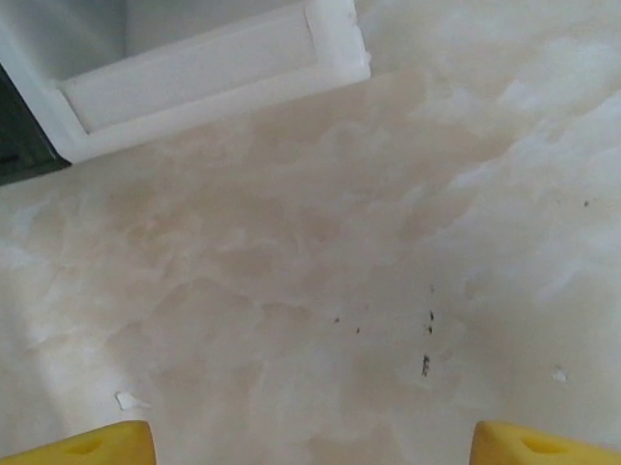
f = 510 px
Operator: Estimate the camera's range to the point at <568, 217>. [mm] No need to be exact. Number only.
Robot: 163
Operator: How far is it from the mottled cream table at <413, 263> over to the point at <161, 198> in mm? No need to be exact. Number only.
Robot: 109
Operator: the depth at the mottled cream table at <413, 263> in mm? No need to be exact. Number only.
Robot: 174
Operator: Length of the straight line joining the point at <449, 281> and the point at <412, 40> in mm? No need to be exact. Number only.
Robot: 96
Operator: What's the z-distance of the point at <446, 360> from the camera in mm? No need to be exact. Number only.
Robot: 162
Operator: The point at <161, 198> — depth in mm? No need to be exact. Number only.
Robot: 213
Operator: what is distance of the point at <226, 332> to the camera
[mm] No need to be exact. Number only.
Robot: 188
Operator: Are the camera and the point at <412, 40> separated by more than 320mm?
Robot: no
